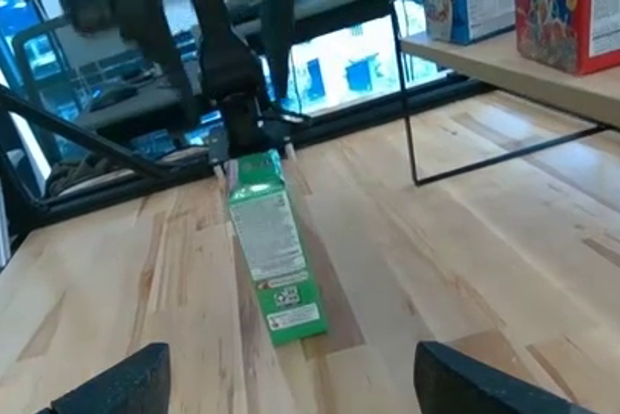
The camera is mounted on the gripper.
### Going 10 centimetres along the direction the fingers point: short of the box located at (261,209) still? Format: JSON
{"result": true}

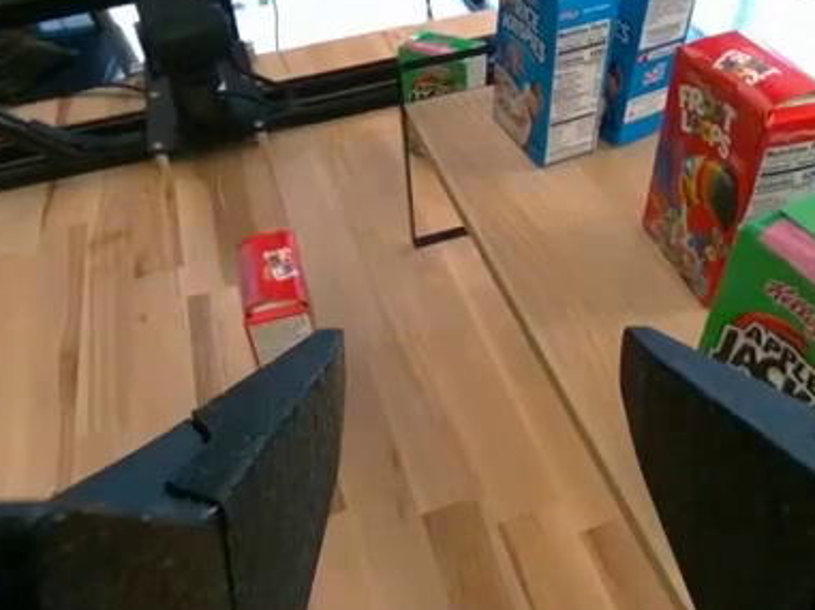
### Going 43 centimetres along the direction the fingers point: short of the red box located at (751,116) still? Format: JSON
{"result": false}

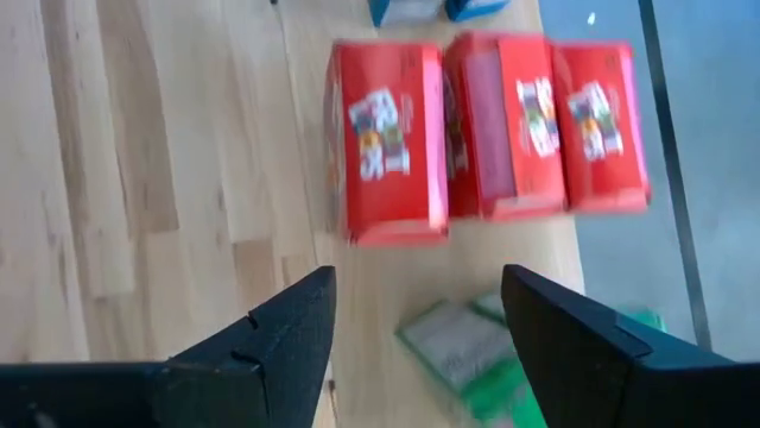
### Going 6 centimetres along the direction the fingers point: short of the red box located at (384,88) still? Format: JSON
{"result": false}

